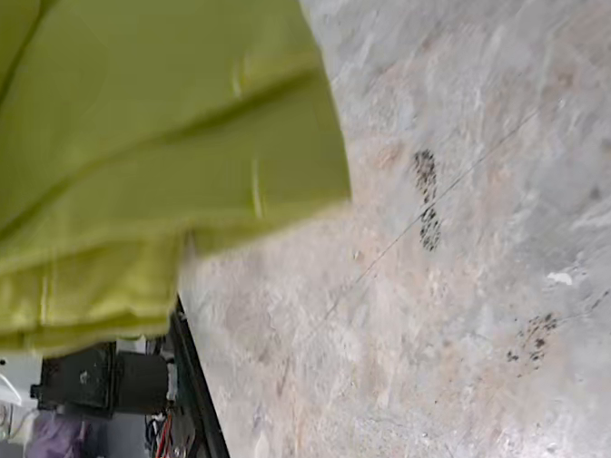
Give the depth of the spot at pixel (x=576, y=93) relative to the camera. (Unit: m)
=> approximately 0.285 m
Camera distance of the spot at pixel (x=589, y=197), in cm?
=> approximately 26.9 cm
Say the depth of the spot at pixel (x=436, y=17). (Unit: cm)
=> approximately 37.2 cm
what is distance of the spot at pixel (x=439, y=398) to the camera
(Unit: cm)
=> approximately 31.2 cm
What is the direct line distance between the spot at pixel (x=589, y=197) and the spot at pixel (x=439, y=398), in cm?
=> approximately 10.8 cm
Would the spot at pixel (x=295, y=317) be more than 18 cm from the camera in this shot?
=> yes
